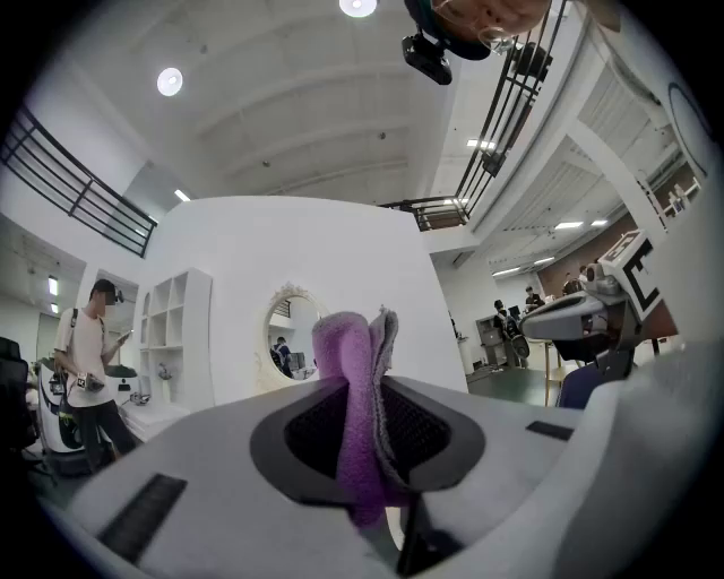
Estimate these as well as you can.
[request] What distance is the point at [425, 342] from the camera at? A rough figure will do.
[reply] I'd estimate 1.0m.
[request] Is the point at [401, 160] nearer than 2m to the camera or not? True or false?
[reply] False.
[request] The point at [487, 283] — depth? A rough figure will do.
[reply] The point at [487, 283] sits about 3.9m away.
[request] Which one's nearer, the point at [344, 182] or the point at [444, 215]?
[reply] Closer: the point at [444, 215]
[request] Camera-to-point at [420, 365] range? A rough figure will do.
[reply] 1.0m from the camera.
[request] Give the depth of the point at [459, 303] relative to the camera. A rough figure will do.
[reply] Close to 3.8m.
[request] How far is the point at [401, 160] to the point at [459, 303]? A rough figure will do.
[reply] Around 4.2m, point to point.
